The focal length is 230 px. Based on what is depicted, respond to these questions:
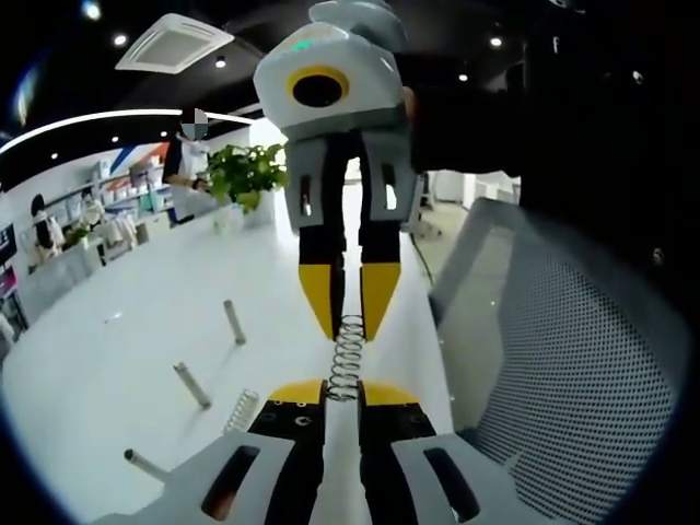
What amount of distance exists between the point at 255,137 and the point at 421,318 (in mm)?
5433

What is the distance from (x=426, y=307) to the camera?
0.312 meters

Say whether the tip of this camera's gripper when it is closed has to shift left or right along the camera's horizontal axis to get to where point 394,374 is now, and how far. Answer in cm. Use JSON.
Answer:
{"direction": "right", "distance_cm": 4.3}

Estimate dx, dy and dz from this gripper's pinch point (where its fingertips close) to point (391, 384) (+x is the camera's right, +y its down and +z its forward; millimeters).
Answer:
(38, 51, 86)

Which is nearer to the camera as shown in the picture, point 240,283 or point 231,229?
point 240,283

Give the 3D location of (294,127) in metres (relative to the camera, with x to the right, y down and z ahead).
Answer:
(-0.031, -0.085, 0.116)

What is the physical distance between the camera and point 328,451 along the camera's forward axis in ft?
0.460

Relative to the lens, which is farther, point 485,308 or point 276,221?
point 276,221

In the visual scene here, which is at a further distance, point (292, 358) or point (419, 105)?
point (292, 358)

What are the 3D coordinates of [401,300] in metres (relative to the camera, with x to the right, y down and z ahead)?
(0.080, 0.044, 0.333)

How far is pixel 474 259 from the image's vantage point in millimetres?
269

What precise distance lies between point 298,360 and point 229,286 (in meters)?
0.240

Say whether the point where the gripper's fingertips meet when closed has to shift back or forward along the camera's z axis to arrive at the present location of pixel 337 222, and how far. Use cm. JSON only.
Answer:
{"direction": "forward", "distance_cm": 2.5}

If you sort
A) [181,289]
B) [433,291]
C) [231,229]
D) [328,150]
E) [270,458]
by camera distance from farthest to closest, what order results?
1. [231,229]
2. [181,289]
3. [433,291]
4. [328,150]
5. [270,458]

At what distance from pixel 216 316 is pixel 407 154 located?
329mm

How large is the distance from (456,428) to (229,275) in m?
0.466

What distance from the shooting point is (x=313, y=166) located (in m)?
0.131

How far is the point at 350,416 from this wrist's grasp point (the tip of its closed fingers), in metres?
0.087

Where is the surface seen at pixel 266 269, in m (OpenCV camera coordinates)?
(-0.165, -0.002, 0.453)

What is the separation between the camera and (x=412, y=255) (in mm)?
478

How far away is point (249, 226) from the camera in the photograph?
0.791m

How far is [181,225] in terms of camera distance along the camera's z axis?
1.055 metres

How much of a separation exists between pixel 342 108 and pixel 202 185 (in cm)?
133.6

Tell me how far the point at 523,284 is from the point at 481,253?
9.0cm

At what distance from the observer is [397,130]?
11.7 cm

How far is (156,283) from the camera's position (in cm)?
41.7

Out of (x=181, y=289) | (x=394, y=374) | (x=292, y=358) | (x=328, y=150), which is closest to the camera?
(x=328, y=150)
